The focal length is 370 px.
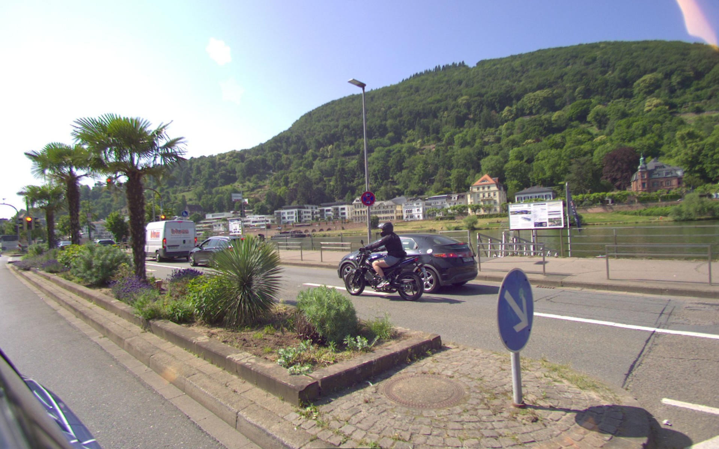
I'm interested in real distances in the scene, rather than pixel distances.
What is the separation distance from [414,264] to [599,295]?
423 cm

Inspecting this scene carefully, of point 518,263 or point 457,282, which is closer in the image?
point 457,282

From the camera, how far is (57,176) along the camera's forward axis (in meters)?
12.7

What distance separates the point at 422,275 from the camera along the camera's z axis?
780cm

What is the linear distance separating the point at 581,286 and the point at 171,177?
10176 mm

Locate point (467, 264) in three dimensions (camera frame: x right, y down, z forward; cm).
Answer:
(277, 99, 916)

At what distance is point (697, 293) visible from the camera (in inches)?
305

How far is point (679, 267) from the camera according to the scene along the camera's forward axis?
10.4 meters

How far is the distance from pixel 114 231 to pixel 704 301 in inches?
2163

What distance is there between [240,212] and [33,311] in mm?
21413

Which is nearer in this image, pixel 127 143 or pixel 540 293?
pixel 127 143

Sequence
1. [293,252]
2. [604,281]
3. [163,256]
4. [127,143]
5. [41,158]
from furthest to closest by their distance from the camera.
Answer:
1. [293,252]
2. [163,256]
3. [41,158]
4. [604,281]
5. [127,143]

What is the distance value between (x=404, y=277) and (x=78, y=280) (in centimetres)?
847

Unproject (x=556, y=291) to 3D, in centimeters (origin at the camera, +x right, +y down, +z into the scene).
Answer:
(486, 159, 897)

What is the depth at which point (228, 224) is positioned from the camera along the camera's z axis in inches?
1201

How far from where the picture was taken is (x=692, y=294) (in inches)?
307

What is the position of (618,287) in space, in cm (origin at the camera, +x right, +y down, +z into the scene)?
(619, 147, 874)

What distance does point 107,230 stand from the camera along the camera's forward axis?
47881 mm

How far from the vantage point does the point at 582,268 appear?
443 inches

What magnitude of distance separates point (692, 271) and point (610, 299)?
416cm

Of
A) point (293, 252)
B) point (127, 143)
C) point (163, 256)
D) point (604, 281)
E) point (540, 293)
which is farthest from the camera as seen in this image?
point (293, 252)

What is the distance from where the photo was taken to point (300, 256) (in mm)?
22347

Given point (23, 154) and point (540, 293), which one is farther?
point (23, 154)
